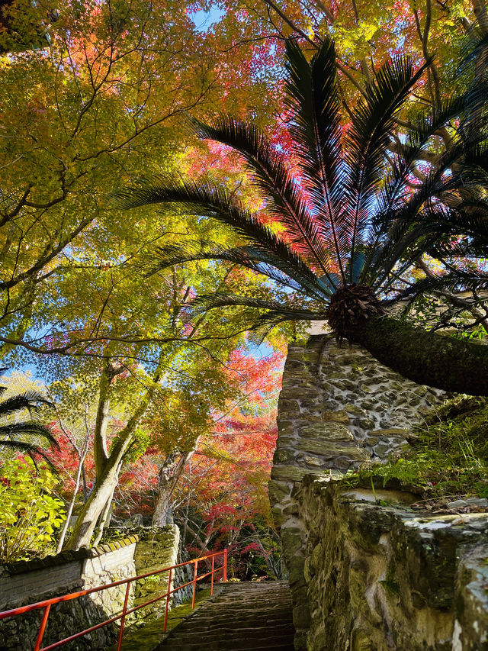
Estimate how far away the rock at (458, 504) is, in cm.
164.4
